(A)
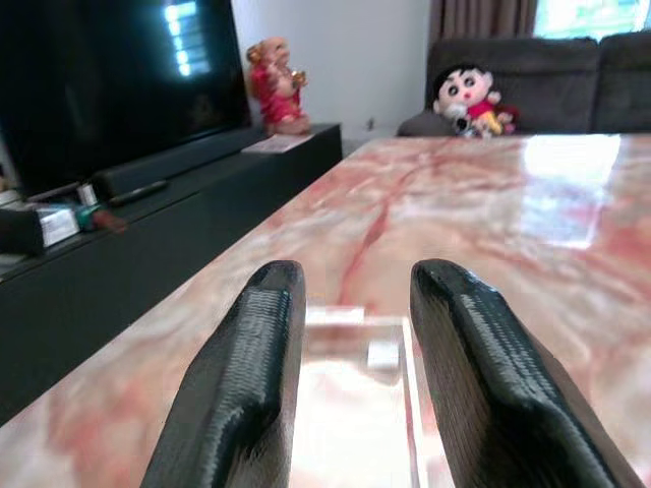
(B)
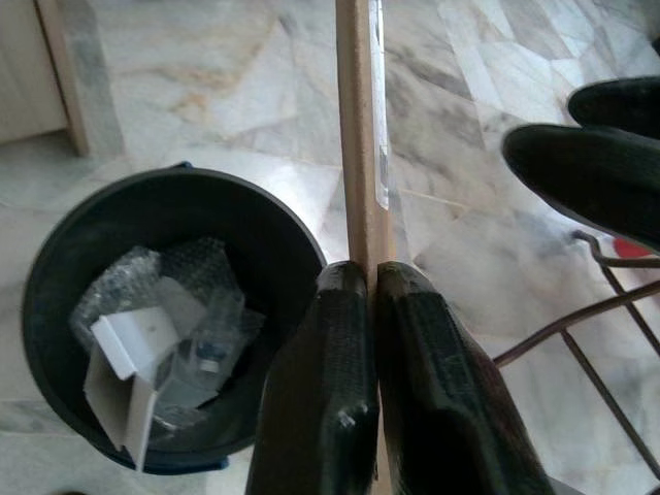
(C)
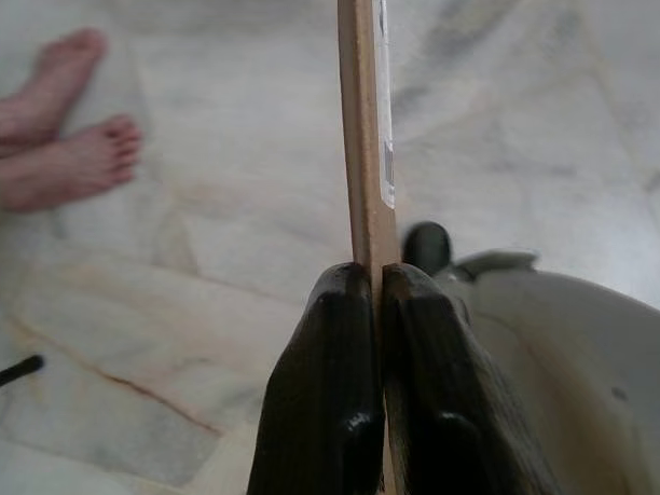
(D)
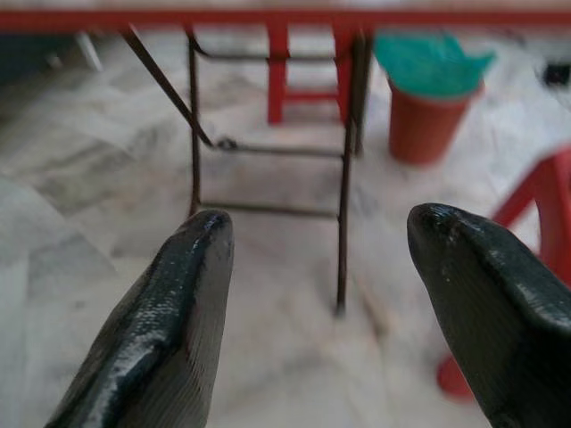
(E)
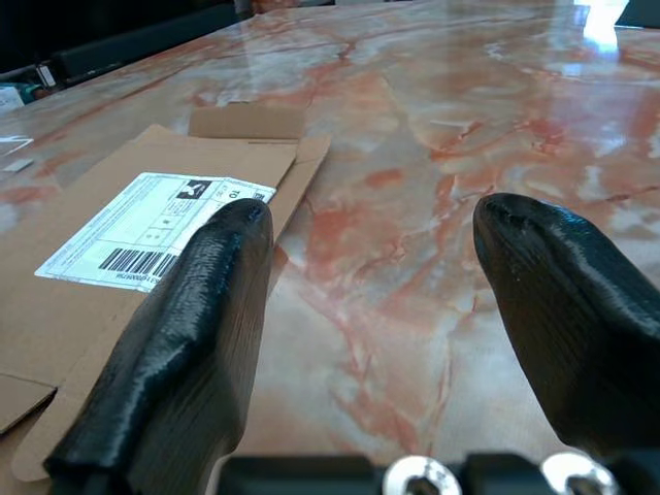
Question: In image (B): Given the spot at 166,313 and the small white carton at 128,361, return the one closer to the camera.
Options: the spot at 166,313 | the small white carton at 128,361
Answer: the small white carton at 128,361

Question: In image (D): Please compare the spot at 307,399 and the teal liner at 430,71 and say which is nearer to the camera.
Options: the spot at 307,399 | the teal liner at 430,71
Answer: the spot at 307,399

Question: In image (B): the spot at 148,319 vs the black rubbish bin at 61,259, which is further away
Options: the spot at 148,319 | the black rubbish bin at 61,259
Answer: the spot at 148,319

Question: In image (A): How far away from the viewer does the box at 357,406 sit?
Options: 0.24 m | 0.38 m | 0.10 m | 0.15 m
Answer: 0.24 m

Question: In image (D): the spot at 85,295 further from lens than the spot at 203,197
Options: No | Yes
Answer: No

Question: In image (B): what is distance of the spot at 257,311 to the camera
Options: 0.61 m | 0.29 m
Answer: 0.61 m

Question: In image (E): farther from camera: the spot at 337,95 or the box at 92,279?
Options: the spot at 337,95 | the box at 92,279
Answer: the spot at 337,95

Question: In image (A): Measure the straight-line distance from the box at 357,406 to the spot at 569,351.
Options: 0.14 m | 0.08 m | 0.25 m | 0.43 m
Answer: 0.14 m

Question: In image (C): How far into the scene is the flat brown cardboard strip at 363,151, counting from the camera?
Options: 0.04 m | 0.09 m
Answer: 0.09 m

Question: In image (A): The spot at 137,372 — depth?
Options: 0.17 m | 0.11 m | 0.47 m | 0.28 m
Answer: 0.28 m

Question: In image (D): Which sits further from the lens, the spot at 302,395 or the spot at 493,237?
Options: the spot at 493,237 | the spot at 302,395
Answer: the spot at 302,395

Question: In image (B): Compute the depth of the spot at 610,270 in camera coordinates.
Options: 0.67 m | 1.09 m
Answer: 1.09 m

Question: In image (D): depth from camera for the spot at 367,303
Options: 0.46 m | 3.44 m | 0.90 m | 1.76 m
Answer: 0.90 m

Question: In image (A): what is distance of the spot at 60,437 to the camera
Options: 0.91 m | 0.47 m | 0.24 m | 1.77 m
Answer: 0.24 m

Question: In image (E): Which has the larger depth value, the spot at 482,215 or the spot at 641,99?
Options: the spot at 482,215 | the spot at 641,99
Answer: the spot at 641,99

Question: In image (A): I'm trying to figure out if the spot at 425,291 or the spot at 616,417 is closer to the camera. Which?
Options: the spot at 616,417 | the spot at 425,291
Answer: the spot at 425,291

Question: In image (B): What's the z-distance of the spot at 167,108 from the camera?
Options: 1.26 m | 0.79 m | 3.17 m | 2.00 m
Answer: 0.79 m

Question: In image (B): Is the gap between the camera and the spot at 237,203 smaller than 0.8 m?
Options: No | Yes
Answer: Yes

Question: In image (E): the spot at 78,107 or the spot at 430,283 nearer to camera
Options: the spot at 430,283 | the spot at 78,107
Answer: the spot at 430,283

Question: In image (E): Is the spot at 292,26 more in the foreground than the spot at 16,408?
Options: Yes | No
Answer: No

